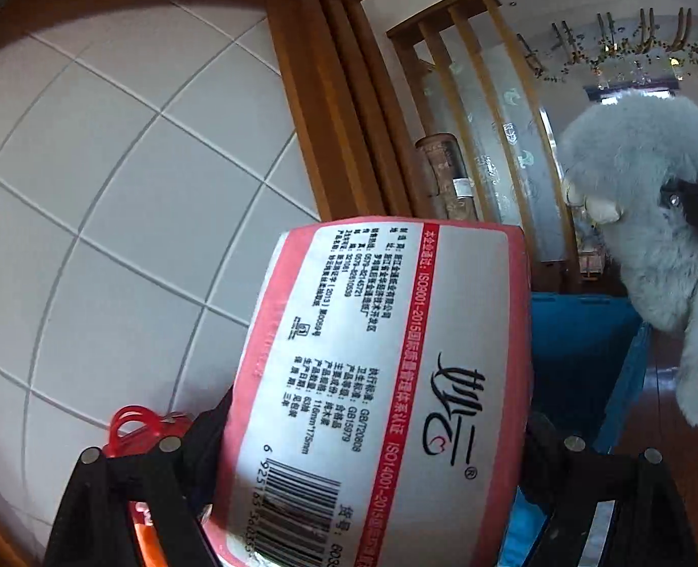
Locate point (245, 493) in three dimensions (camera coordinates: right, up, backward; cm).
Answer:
(-2.9, -5.6, -6.7)

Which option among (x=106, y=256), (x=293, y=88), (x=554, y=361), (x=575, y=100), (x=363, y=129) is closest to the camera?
(x=554, y=361)

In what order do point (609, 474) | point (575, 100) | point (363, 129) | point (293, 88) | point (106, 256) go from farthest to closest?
point (575, 100) > point (363, 129) > point (293, 88) > point (106, 256) > point (609, 474)

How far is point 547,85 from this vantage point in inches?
105.28

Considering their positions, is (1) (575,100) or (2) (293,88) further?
(1) (575,100)

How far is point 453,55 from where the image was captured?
1.36 meters

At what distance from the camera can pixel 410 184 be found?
118.1 centimetres

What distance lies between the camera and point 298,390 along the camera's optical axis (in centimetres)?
7.6

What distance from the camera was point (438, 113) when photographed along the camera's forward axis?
154.1 centimetres

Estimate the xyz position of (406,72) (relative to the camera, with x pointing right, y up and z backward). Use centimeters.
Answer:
(31.3, 123.3, -149.8)

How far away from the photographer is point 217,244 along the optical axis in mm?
847

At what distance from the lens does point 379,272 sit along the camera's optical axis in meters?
0.08

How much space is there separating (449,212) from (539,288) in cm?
65.2

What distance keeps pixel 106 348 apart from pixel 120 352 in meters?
0.04

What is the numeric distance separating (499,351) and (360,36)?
1.47m

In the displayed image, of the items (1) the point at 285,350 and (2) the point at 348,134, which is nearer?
(1) the point at 285,350

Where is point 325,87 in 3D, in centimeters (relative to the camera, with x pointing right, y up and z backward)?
(-9.4, 69.7, -95.0)

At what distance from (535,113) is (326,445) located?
1624mm

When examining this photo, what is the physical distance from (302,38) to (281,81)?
197mm

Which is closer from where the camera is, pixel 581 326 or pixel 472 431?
pixel 472 431

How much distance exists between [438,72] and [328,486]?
1.86 m

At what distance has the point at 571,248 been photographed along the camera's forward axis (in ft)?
3.97

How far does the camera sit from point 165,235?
0.75 metres
